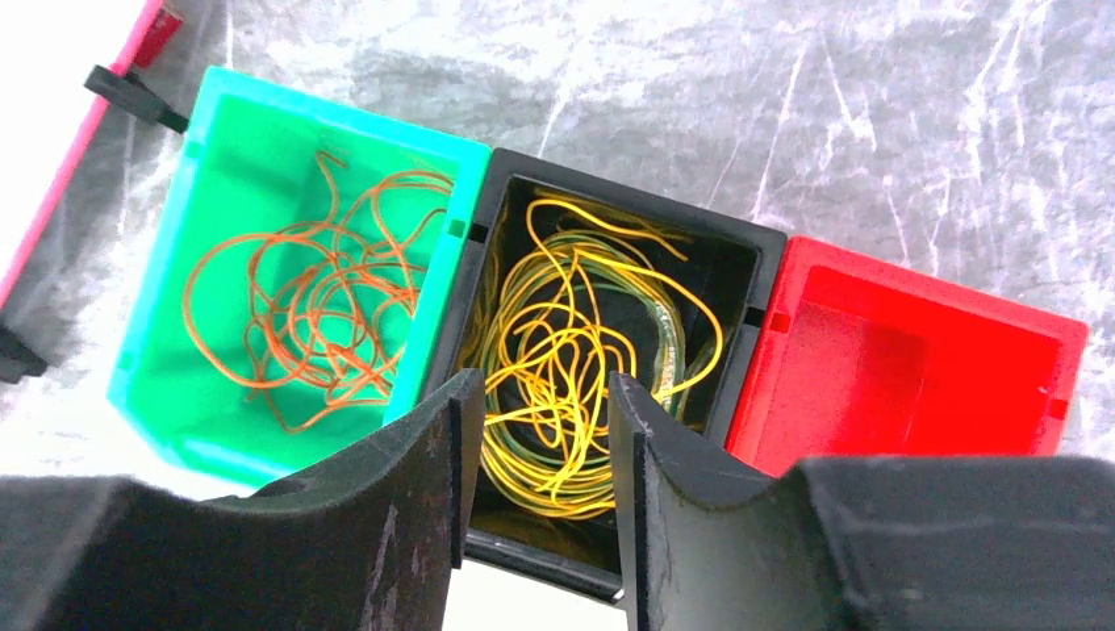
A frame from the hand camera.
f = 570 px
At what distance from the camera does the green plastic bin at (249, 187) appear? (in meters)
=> Depth: 0.259 meters.
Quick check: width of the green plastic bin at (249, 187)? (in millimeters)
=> The green plastic bin at (249, 187): about 119 millimeters.
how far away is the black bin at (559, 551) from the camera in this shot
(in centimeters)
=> Approximately 25.8 centimeters.
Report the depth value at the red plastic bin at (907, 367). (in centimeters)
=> The camera is 29.2 centimeters from the red plastic bin at (907, 367).
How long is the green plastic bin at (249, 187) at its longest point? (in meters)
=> Somewhere around 0.176 meters.
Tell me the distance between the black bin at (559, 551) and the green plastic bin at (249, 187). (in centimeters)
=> I'd say 21.8 centimeters.
